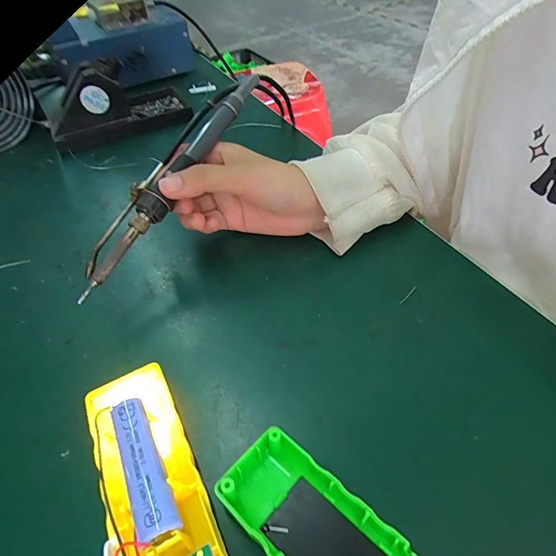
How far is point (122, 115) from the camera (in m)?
0.386
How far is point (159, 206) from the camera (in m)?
0.248
